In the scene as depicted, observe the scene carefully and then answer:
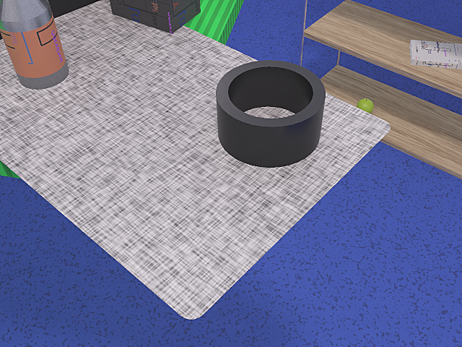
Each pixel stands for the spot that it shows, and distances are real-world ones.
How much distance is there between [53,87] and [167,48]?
5.37 inches

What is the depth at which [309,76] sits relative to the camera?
47.4cm

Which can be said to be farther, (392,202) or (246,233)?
(392,202)

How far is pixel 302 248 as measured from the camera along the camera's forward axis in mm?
1544

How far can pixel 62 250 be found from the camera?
5.113 ft

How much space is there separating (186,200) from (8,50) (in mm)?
257

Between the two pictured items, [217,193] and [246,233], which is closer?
[246,233]

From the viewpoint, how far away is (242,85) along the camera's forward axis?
0.491 meters

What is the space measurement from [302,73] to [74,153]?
225mm

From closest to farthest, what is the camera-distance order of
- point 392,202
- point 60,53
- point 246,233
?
point 246,233, point 60,53, point 392,202

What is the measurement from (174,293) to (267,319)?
41.91 inches

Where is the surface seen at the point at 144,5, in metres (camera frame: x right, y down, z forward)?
(-0.104, -0.201, 0.617)

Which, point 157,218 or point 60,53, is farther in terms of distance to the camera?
point 60,53

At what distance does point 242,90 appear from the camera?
1.627ft

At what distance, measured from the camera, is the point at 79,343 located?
1.349m

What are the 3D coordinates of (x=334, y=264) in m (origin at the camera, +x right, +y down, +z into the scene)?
(0.302, 0.265, 1.502)

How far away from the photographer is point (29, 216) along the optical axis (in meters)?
1.655

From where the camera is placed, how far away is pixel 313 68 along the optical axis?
2191mm

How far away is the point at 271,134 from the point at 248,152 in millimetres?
32

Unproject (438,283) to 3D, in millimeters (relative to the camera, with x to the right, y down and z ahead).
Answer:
(585, 310, 1449)

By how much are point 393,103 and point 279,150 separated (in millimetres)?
1670

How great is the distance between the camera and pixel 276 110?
0.516 metres

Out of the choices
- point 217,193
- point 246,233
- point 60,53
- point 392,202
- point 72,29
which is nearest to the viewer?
point 246,233
